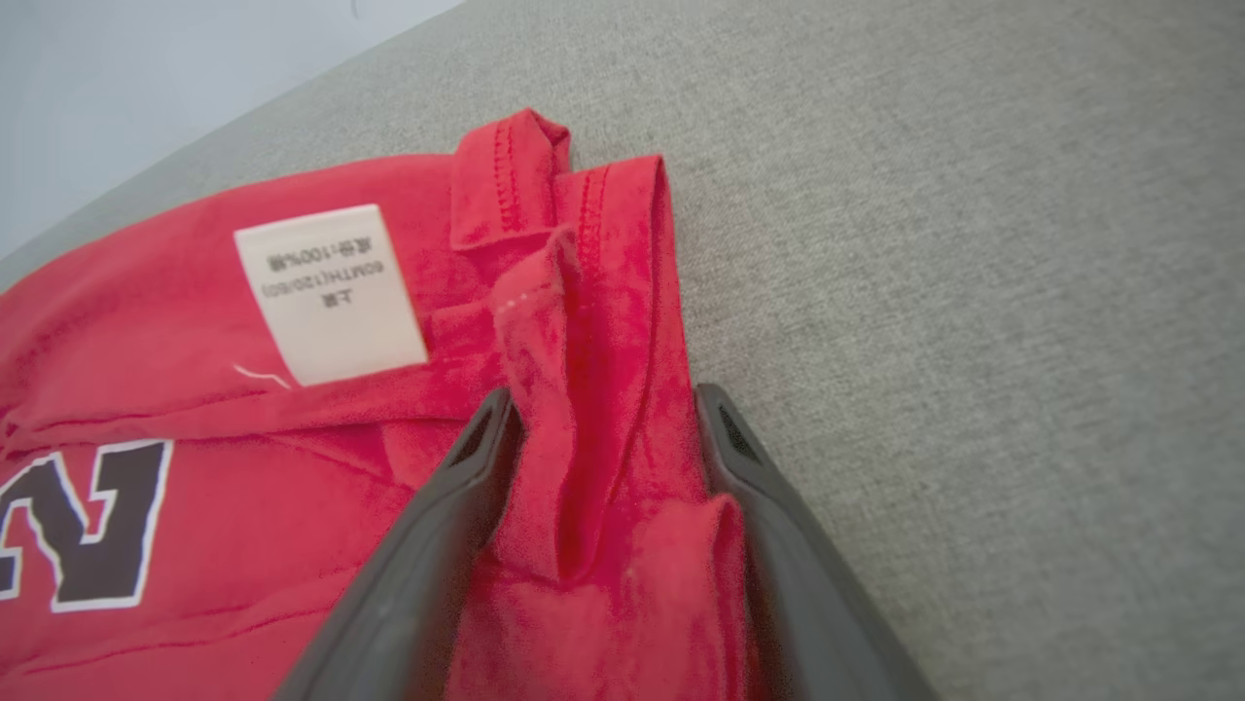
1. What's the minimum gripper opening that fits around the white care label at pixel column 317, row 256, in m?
0.028 metres
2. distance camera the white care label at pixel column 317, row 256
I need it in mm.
91 millimetres
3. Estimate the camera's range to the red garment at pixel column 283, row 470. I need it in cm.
11.8 centimetres
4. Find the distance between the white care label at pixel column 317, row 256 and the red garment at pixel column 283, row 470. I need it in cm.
5.9 centimetres
